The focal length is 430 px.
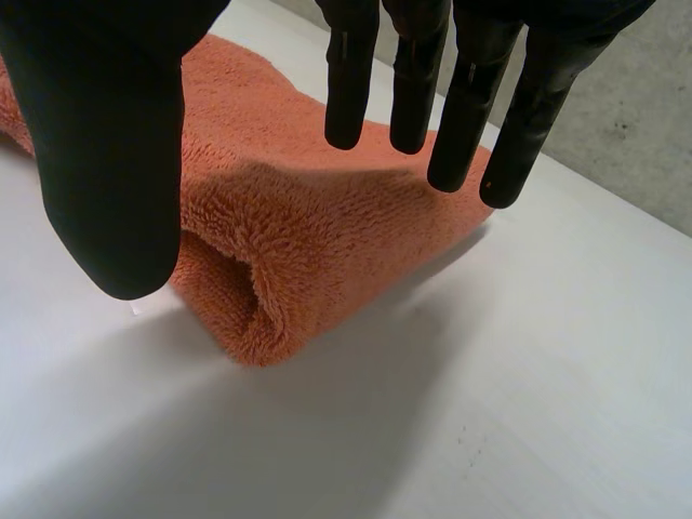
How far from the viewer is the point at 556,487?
145 millimetres

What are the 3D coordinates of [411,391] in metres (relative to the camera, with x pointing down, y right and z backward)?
(0.050, 0.025, -0.155)

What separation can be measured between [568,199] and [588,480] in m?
0.366

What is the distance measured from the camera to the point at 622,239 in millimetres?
410

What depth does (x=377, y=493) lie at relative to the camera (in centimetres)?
12.2

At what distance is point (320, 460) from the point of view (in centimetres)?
12.4

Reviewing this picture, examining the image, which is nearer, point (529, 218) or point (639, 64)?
point (529, 218)

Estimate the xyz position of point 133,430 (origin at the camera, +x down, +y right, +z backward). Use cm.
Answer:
(4.8, -5.7, -11.5)

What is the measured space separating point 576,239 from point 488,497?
282mm

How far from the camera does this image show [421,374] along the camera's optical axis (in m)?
0.164

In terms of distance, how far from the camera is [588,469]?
15.6 cm

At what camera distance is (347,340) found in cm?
16.6

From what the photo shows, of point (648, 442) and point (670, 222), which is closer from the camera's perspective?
point (648, 442)

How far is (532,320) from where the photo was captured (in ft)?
0.727

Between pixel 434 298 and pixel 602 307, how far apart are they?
0.135 m

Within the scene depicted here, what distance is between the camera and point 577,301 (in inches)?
10.22

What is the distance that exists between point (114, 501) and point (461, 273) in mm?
187

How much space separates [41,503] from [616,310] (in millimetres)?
301

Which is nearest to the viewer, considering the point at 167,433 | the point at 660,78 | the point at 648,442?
the point at 167,433

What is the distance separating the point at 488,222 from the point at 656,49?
409 millimetres

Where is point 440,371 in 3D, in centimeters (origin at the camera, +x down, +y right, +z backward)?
(4.6, 3.9, -16.9)

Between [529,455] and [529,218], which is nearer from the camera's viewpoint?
[529,455]

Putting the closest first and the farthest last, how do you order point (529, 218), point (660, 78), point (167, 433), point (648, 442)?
point (167, 433)
point (648, 442)
point (529, 218)
point (660, 78)
